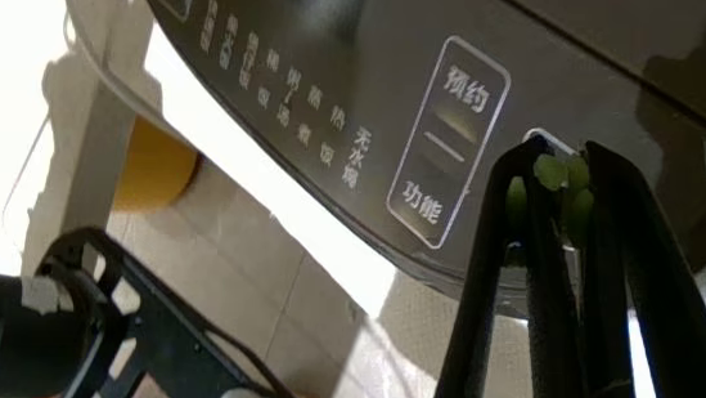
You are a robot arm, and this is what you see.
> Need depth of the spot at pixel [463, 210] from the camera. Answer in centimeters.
17.4 cm
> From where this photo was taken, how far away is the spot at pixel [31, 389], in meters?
0.569 m
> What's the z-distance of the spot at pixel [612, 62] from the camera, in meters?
0.140 m
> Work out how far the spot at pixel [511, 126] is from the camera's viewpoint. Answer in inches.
6.3 in
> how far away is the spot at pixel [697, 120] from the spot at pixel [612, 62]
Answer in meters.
0.018 m
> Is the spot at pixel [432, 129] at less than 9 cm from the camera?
nope
